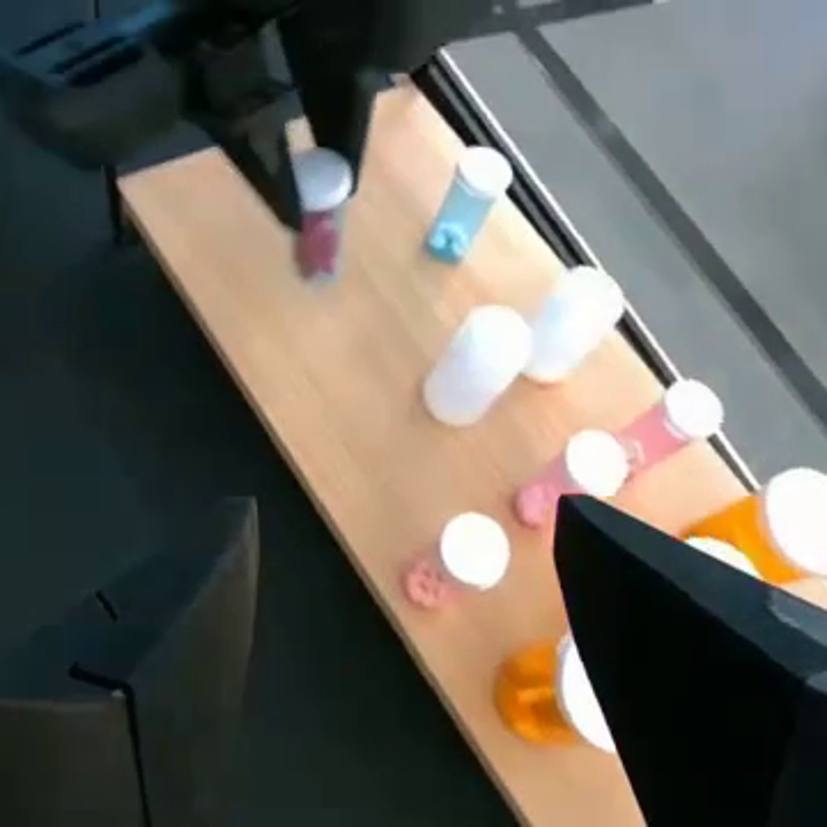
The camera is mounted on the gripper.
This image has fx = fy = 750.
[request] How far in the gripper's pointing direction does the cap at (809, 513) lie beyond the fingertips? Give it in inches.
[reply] About 6.9 inches.
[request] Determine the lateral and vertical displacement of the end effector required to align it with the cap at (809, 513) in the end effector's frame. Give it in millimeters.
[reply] Right 176 millimeters; down 89 millimeters.
